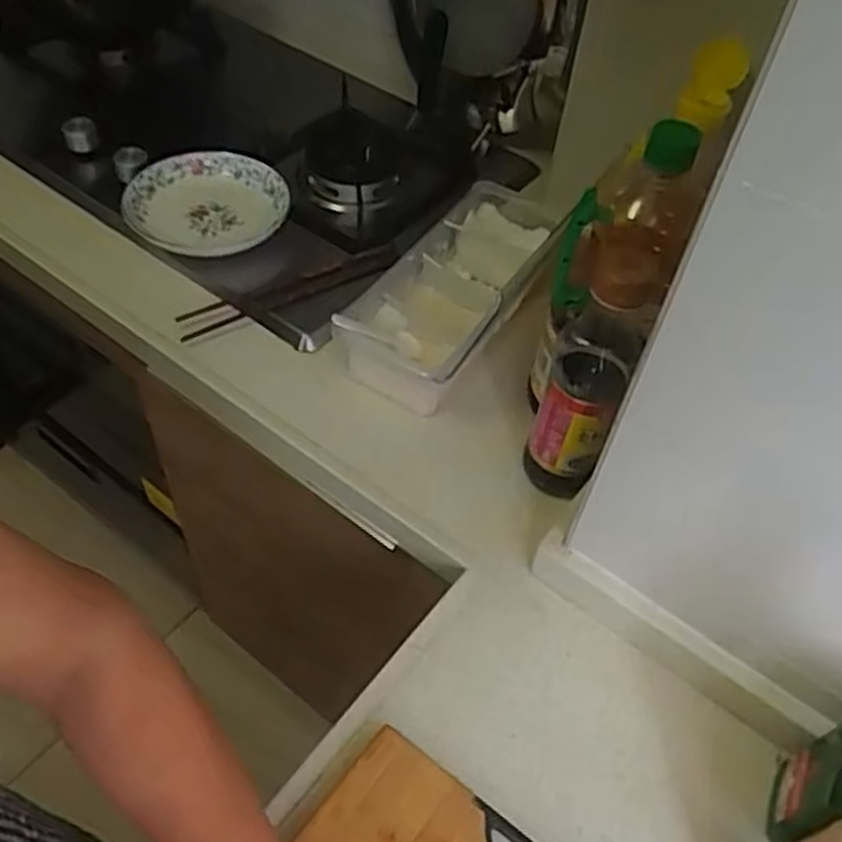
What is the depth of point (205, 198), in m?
0.892
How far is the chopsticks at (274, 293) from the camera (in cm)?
84.2
